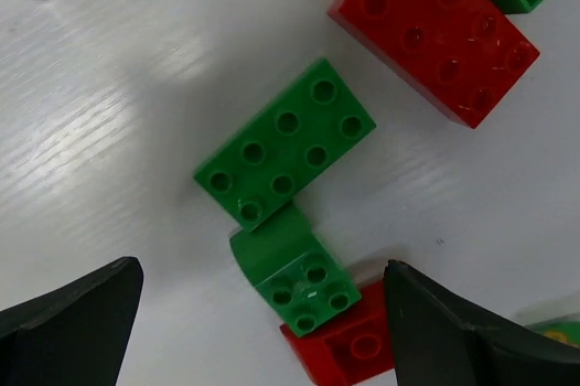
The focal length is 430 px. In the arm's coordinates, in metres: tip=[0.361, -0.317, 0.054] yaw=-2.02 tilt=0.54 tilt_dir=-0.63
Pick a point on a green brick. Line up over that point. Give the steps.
Green brick: at (314, 121)
Going straight down, the gripper lands at: (251, 247)
Offset right in the image ≈ 0.022 m
Offset up in the image ≈ 0.048 m
Image right, in the arm's axes = (cos(yaw), sin(yaw)) = (cos(-2.02), sin(-2.02)) = (-0.434, -0.901)
Image up, in the arm's axes = (-sin(yaw), cos(yaw)) = (0.901, -0.434)
Move = offset right × image right + offset up × image up = 0.022 × (-0.434, -0.901) + 0.048 × (0.901, -0.434) = (0.034, -0.041) m
Target = tip + move = (0.361, -0.317) + (0.034, -0.041) = (0.395, -0.358) m
Distance to move = √(0.034² + (-0.041)²) = 0.053 m
Lined up before moving (within 0.02 m)? 0.053 ≥ 0.02, so no
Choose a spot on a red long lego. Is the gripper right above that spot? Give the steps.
Red long lego: at (408, 6)
Going straight down, the gripper lands at: (251, 247)
Offset right in the image ≈ 0.048 m
Offset up in the image ≈ 0.085 m
Image right, in the arm's axes = (cos(yaw), sin(yaw)) = (cos(-2.02), sin(-2.02)) = (-0.434, -0.901)
Image up, in the arm's axes = (-sin(yaw), cos(yaw)) = (0.901, -0.434)
Move = offset right × image right + offset up × image up = 0.048 × (-0.434, -0.901) + 0.085 × (0.901, -0.434) = (0.056, -0.080) m
Target = tip + move = (0.361, -0.317) + (0.056, -0.080) = (0.417, -0.397) m
Distance to move = √(0.056² + (-0.080)²) = 0.098 m
Lined up (within 0.02 m)? 0.098 ≥ 0.02, so no
